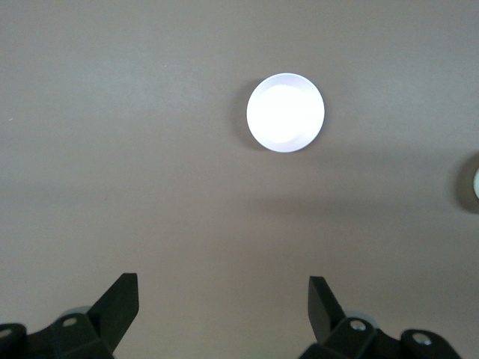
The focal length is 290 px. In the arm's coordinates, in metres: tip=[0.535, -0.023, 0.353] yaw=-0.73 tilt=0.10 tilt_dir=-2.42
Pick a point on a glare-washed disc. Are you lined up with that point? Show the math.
Glare-washed disc: pixel (284, 112)
Spot straight below the gripper: (238, 180)
Gap right in the picture ≈ 0.081 m
Gap up in the picture ≈ 0.116 m
Picture right, in the arm's axes = (cos(yaw), sin(yaw)) = (cos(-0.73), sin(-0.73)) = (0.745, -0.667)
Picture up, in the arm's axes = (-sin(yaw), cos(yaw)) = (0.667, 0.745)
Move = gap right × picture right + gap up × picture up = 0.081 × (0.745, -0.667) + 0.116 × (0.667, 0.745) = (0.138, 0.032) m
Target = tip + move = (0.535, -0.023) + (0.138, 0.032) = (0.673, 0.009) m
Length of the move = √(0.138² + 0.032²) = 0.142 m
Lined up (within 0.02 m)? 0.142 ≥ 0.02, so no
